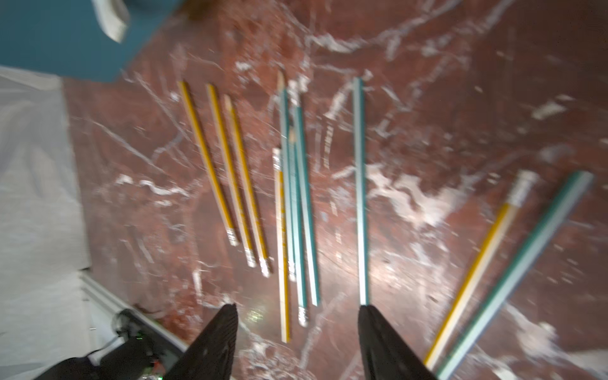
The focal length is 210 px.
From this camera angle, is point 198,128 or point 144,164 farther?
point 144,164

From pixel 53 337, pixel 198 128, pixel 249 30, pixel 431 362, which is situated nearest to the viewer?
pixel 431 362

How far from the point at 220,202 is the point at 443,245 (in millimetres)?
214

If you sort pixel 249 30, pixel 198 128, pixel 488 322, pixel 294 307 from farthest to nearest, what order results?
pixel 198 128, pixel 294 307, pixel 249 30, pixel 488 322

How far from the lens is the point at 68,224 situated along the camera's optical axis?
1.678ft

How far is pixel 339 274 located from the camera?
190 millimetres

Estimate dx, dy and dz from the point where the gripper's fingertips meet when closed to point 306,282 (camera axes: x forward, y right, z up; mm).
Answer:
(113, 8, -33)

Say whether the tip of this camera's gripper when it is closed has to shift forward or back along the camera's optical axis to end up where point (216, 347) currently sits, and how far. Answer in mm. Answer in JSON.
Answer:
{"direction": "back", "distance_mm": 23}

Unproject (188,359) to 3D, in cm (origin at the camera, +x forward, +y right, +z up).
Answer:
(6.4, -3.3, -4.7)

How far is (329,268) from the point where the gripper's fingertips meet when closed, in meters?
0.104

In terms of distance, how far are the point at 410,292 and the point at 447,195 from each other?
2.90 inches

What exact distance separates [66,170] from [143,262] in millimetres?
344

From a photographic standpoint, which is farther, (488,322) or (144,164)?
(144,164)

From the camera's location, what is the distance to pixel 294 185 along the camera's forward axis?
0.636ft

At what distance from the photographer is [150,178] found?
319mm

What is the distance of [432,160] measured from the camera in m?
0.145

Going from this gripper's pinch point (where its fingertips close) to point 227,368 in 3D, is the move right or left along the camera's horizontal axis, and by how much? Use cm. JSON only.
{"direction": "left", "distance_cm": 2.8}

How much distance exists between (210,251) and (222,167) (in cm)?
10.7

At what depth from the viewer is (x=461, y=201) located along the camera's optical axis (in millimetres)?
140

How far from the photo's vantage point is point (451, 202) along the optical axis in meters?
0.143

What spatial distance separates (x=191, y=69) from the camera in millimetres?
244

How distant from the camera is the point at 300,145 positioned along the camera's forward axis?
187 mm

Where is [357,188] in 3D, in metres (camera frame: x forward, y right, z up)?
(0.171, 0.048, 0.002)

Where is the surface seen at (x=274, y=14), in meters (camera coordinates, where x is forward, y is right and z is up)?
(0.185, -0.020, 0.143)

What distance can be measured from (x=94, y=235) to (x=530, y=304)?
67.0cm

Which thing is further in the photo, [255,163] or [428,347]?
[255,163]

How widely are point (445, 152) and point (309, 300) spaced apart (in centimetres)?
16.6
